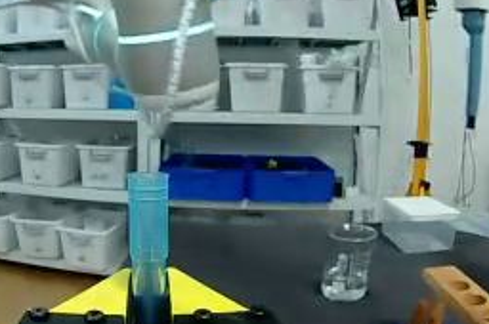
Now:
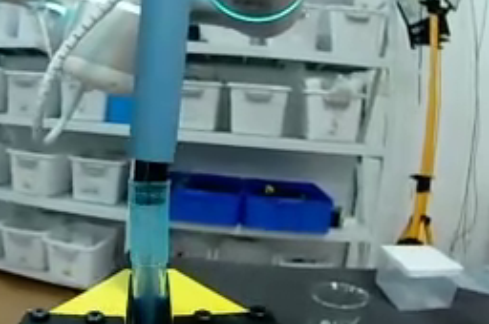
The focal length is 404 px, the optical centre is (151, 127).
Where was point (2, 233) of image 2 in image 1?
[15, 225]
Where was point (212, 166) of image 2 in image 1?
[215, 145]
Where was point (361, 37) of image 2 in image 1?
[352, 11]
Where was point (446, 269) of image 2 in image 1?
[444, 214]
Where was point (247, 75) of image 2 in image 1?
[243, 54]
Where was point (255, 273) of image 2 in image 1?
[268, 235]
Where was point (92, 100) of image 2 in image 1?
[94, 88]
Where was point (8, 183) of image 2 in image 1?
[18, 176]
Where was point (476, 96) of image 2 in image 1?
[467, 63]
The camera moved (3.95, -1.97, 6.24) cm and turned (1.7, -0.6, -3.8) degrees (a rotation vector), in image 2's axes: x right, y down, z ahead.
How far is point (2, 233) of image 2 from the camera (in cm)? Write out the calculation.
In image 1: (15, 225)
Lens distortion: too large to triangulate
Depth: about 205.9 cm
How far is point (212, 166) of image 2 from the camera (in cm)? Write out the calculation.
In image 1: (215, 145)
Lens distortion: small
Without the rotation = (215, 145) rotated by (-1.7, 0.6, 3.8) degrees = (218, 161)
Parallax in x = 218 - 212 = 6 px, too small to triangulate
Depth: about 238.6 cm
